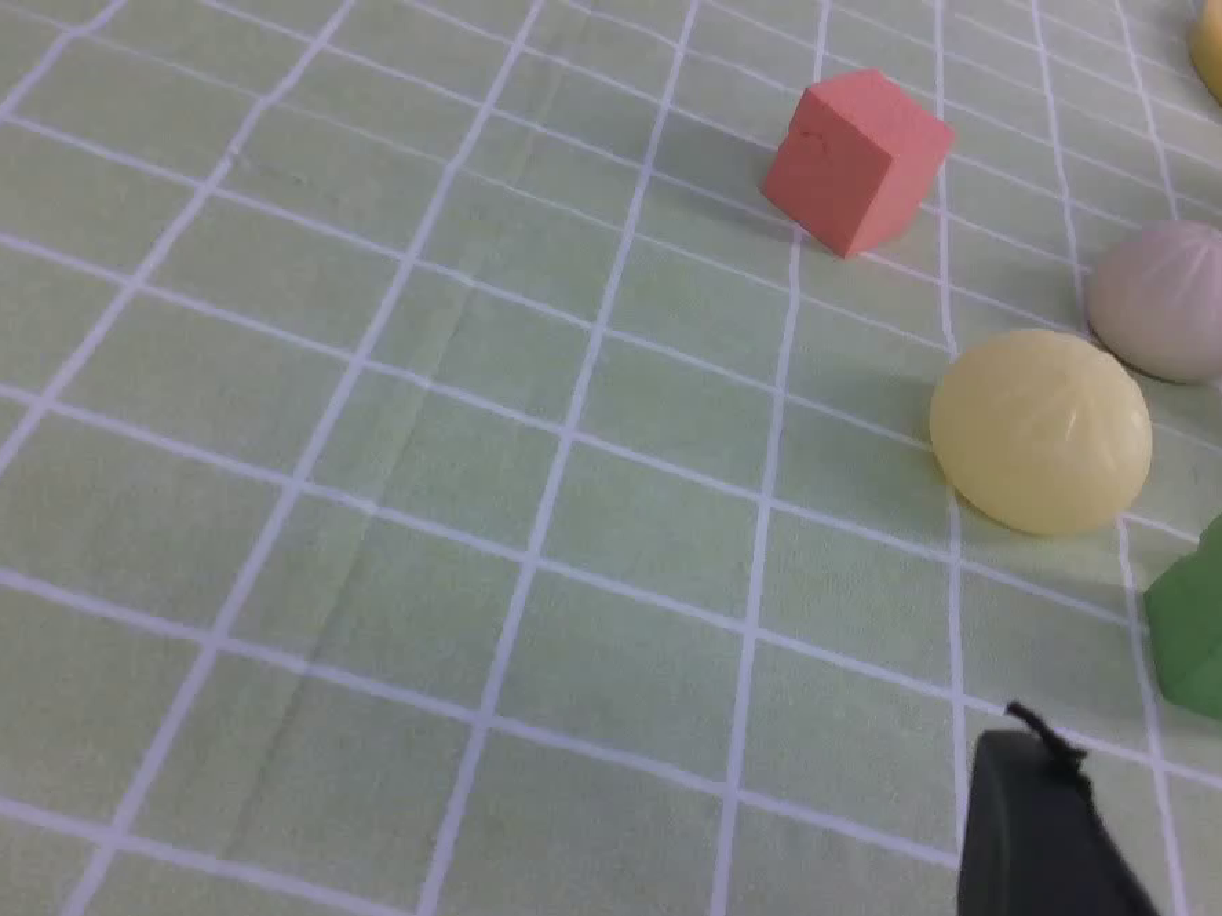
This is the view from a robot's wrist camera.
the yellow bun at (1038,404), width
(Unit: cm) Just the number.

5.1

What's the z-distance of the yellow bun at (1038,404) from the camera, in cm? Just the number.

29.2

